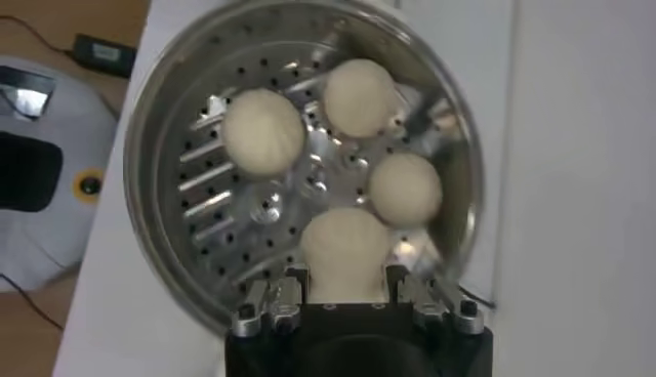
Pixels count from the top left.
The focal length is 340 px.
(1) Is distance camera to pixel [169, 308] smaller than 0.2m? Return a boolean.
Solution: False
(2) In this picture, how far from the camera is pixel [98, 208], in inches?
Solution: 16.1in
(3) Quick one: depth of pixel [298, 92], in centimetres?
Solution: 34.3cm
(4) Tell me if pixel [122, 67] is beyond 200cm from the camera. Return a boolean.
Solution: False
